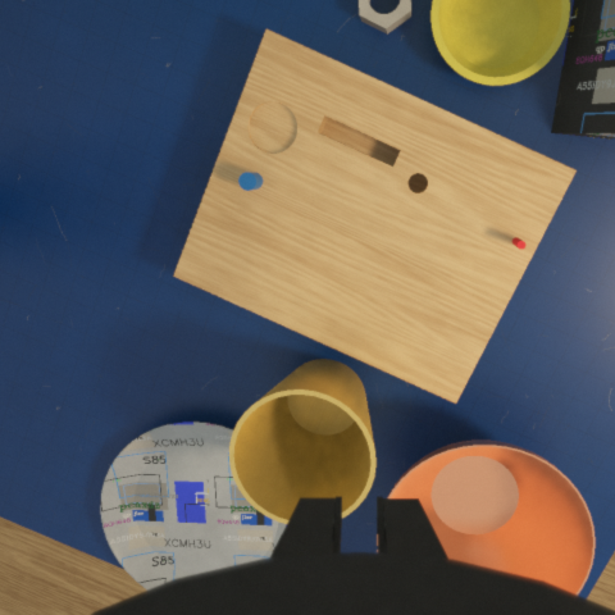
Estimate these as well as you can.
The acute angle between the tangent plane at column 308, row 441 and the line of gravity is 7°.
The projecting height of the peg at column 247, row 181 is 1.8 centimeters.
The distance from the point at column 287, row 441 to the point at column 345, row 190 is 17.8 centimeters.
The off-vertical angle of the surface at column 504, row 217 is 90°.
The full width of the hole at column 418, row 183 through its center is 1.2 centimeters.
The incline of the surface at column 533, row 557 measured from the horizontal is 56°.
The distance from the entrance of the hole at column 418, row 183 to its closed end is 1.9 centimeters.
